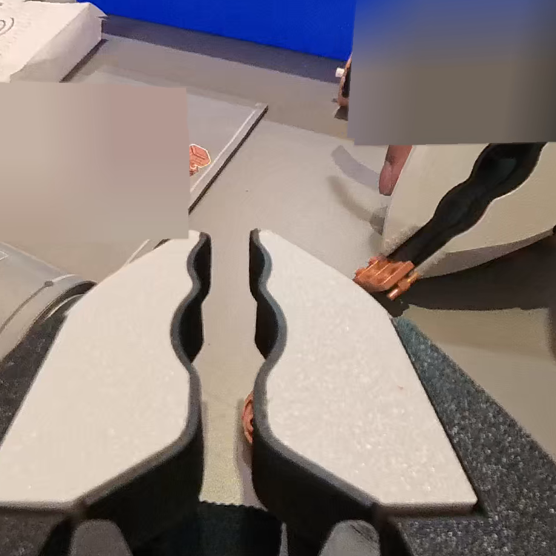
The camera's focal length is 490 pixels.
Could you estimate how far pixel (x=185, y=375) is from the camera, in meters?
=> 0.080 m
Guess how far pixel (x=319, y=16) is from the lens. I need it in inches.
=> 13.2 in
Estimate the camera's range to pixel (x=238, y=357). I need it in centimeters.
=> 19.9 cm
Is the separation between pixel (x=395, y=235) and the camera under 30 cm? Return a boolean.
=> true
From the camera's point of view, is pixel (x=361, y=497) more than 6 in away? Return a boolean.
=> false
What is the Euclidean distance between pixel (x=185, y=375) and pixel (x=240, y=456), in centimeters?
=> 10.5 cm
